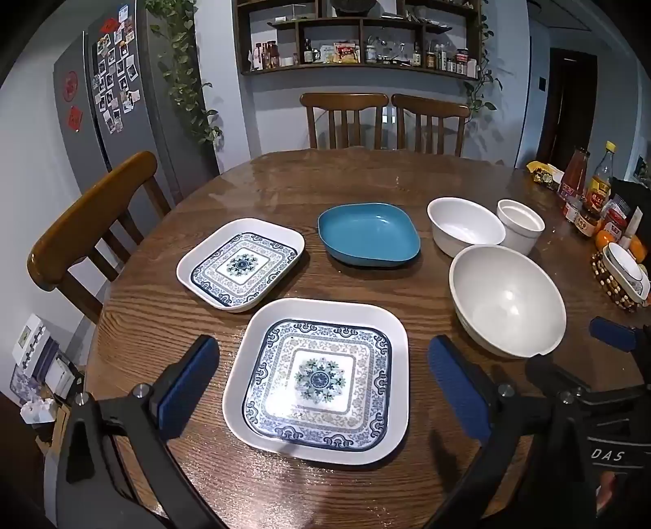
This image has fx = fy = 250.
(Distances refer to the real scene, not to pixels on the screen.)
The distance separating pixel <378, 75> and pixel <323, 277> is roughly 1319 millimetres.
The z-distance from the camera to pixel <378, 75> is 1046 millimetres.
The scene depth at pixel <312, 462> is 148 millimetres.
Pixel <309, 202> lies at roughly 428 millimetres from the camera.
Looking at pixel <171, 334> and pixel <322, 266>, the camera sits closer to pixel <171, 334>.
Pixel <416, 182> and pixel <323, 277> differ in depth, and the closer of them is pixel <323, 277>.
